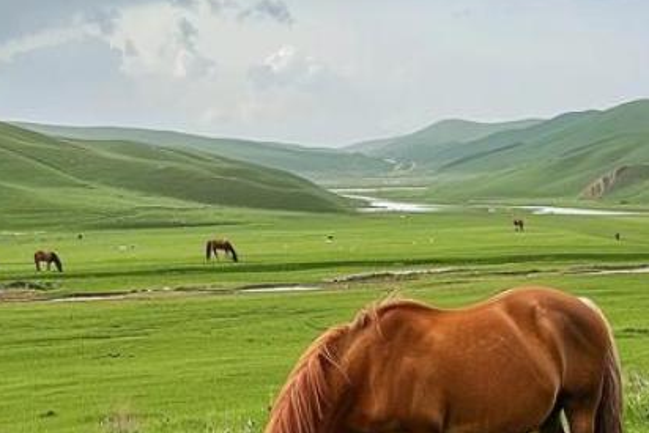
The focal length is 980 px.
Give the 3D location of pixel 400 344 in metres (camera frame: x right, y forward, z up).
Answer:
(0.57, 7.30, -0.95)

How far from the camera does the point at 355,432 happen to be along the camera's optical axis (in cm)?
706

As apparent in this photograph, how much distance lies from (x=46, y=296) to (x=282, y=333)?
18.5 meters

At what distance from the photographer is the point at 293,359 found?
27385mm

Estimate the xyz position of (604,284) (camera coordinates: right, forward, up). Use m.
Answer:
(13.17, 45.68, -3.19)

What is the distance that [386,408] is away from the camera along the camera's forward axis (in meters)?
7.01

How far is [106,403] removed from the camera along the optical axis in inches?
845

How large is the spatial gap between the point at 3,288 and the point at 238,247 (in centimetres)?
3024

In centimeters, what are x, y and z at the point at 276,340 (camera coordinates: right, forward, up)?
(-157, 3202, -407)

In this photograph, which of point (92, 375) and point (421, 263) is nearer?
point (92, 375)

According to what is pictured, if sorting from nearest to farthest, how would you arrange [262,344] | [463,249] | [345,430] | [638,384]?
[345,430] → [638,384] → [262,344] → [463,249]

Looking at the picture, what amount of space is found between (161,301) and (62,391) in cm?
2007

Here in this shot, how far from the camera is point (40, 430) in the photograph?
732 inches

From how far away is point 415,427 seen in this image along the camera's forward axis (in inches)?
275

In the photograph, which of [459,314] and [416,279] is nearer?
[459,314]

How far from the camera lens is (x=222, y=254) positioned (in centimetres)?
6963

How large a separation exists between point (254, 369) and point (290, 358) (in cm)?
226

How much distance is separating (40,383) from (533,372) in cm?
1940

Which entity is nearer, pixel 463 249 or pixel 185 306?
pixel 185 306

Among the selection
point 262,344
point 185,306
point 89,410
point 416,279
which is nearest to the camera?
point 89,410

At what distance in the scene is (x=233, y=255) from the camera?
63.0 metres

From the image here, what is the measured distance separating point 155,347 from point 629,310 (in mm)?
17514

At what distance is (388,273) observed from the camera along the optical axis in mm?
54464
